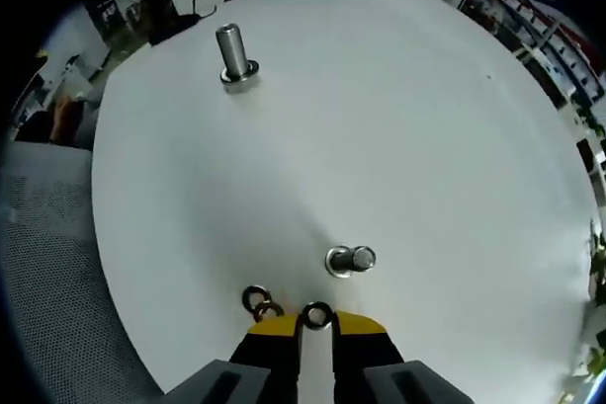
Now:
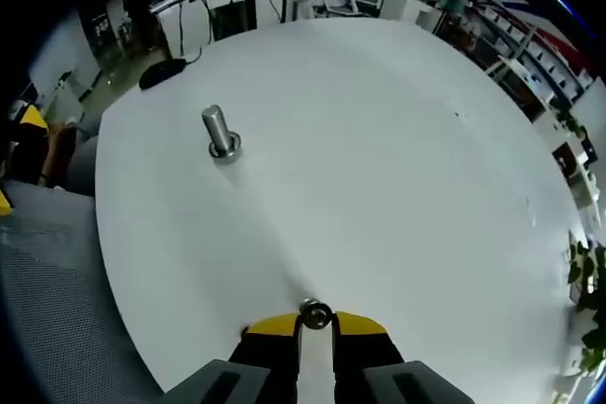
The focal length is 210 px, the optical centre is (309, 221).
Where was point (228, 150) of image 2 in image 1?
[243, 75]
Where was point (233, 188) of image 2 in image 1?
[247, 114]
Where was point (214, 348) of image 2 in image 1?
[206, 313]
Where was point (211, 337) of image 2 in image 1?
[203, 298]
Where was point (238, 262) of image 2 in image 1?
[246, 196]
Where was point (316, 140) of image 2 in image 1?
[345, 73]
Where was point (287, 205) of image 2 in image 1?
[312, 132]
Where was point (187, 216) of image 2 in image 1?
[188, 148]
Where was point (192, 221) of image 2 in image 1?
[193, 153]
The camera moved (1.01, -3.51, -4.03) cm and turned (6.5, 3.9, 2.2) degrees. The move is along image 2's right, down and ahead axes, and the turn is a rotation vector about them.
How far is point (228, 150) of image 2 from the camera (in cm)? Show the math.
In image 1: (243, 75)
Lens distortion: too large to triangulate
Estimated depth ≈ 19.1 cm
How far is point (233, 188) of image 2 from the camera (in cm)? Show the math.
In image 1: (247, 114)
Lens distortion: too large to triangulate
Estimated depth ≈ 19.5 cm
